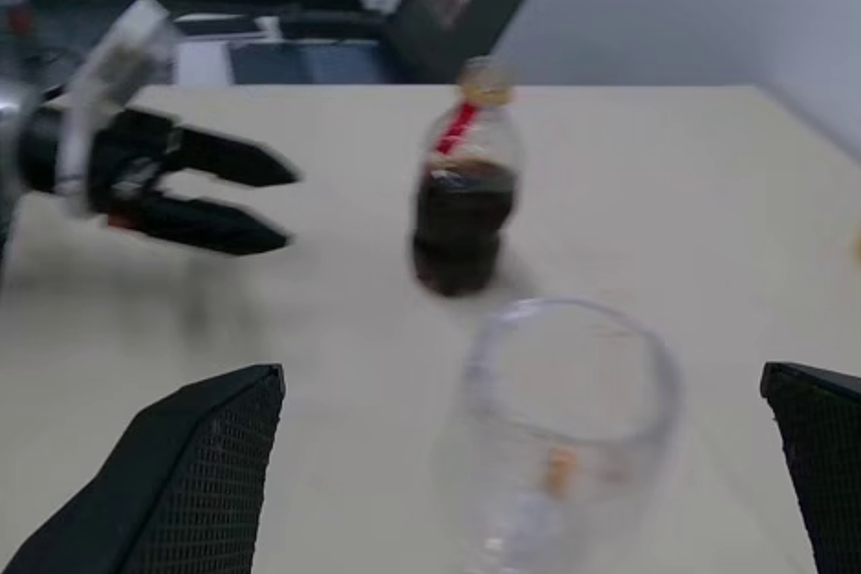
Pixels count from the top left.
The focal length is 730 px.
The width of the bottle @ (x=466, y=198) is 5.7 centimetres.
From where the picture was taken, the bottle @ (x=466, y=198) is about 43.7 centimetres away.
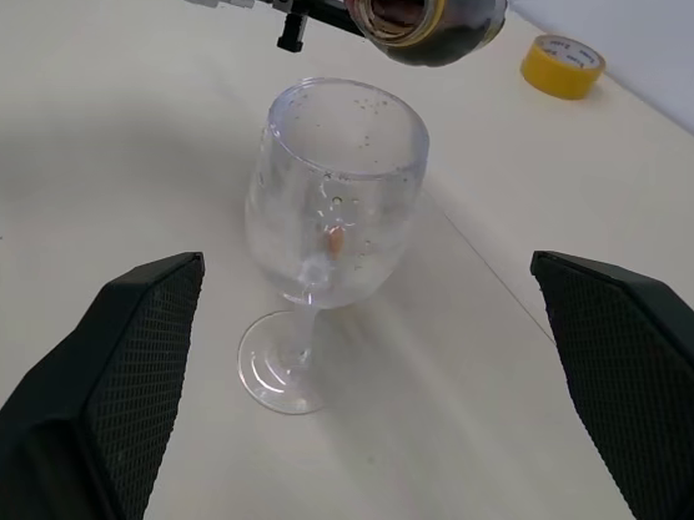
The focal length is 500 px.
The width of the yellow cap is 7.9 centimetres.
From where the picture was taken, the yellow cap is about 55.8 centimetres away.
